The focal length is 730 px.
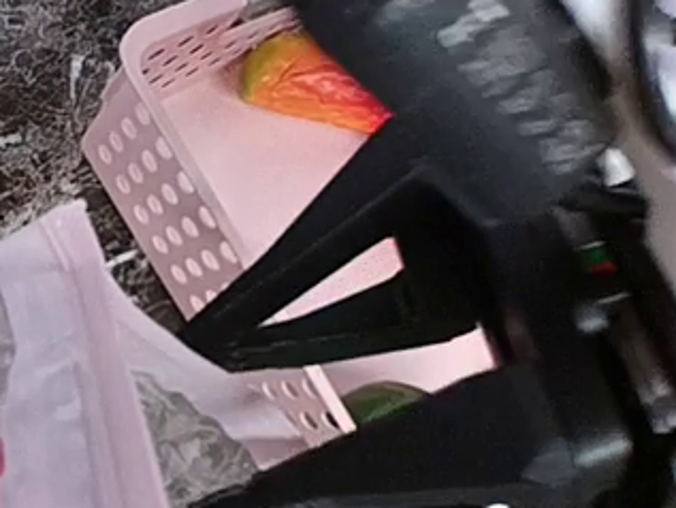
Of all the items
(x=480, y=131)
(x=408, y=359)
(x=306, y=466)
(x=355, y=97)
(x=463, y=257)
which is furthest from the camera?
(x=408, y=359)

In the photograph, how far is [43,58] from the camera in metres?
0.306

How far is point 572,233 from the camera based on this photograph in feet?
0.436

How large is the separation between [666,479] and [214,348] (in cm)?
10.6

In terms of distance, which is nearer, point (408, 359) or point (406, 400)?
point (406, 400)

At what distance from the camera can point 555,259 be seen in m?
0.129

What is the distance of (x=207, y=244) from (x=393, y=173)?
133 mm

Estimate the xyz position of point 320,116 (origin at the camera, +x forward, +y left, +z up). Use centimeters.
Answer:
(36.7, 0.8, 7.0)

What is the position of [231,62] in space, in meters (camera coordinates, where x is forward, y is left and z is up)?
(0.357, 0.052, 0.096)

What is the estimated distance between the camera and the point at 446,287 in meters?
0.174

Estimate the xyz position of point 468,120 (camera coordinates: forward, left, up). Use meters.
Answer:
(0.081, -0.015, 0.015)

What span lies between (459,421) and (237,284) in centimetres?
6.6

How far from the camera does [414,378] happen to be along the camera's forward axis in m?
0.392

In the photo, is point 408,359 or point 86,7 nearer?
point 86,7

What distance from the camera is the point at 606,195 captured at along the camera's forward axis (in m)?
0.135

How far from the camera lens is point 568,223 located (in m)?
0.134

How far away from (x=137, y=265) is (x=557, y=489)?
0.239 metres

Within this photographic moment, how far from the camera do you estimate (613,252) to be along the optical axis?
0.129 metres

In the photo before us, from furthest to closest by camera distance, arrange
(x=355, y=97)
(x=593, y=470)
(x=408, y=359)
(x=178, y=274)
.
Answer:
(x=408, y=359), (x=355, y=97), (x=178, y=274), (x=593, y=470)

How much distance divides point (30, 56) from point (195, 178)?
0.406 ft

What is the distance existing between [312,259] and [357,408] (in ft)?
0.551

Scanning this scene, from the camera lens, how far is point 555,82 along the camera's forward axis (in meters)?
0.080

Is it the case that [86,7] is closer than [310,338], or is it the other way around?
[310,338]
